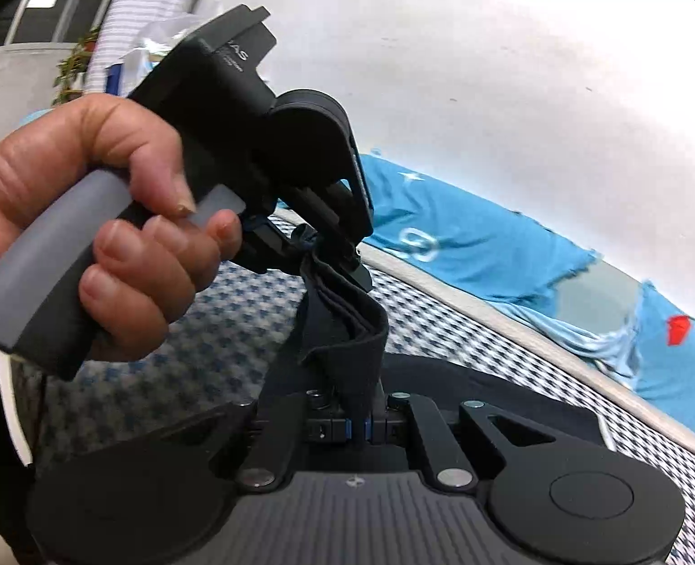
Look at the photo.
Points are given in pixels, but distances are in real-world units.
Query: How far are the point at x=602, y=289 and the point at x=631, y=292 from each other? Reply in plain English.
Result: approx 2.2 in
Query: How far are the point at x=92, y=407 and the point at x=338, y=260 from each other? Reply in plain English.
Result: approx 7.6 in
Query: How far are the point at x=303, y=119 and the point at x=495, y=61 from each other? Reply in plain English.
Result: approx 25.6 in
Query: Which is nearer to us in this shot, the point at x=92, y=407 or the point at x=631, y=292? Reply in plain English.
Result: Going with the point at x=92, y=407.
